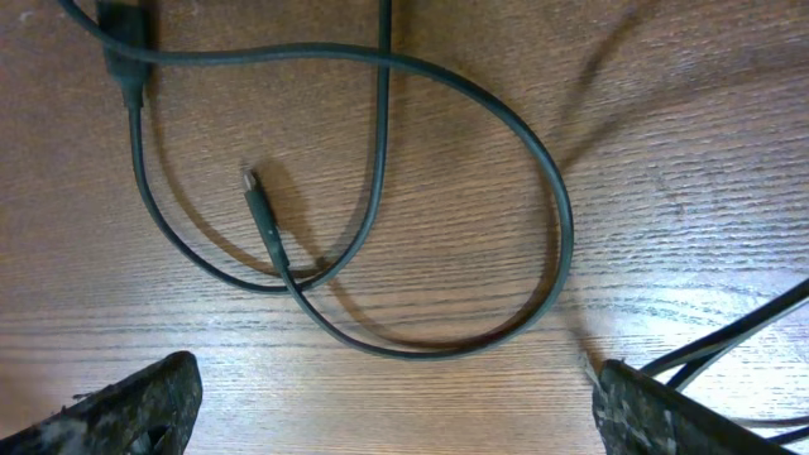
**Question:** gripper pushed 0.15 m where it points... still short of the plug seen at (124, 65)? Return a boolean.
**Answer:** false

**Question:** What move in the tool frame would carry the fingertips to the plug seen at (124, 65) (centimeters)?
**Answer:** Go 10.6 cm to the left, 6.3 cm up and 9.4 cm forward.

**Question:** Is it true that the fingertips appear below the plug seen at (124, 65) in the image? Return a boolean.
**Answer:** True.

